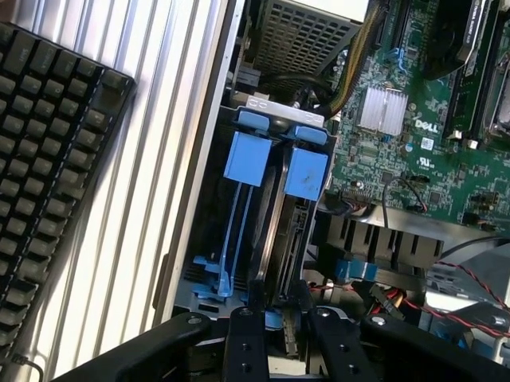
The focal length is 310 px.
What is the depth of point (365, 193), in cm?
32.4
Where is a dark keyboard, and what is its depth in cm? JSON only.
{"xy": [64, 103], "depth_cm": 27.6}
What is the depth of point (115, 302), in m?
0.326
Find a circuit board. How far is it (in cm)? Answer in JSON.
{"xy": [463, 175], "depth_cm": 33.7}
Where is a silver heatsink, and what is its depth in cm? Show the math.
Pixel: (383, 107)
Opposite edges: (360, 106), (404, 114)
Size in pixels = sqrt((404 - 360)**2 + (114 - 106)**2) = 45 px
Real size ~ 4.7 cm
Distance from the camera = focal length * real size / size in pixels = 310 * 4.7 / 45 = 32.4 cm
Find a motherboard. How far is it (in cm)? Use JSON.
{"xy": [450, 149], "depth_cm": 33.4}
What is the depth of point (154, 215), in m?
0.326
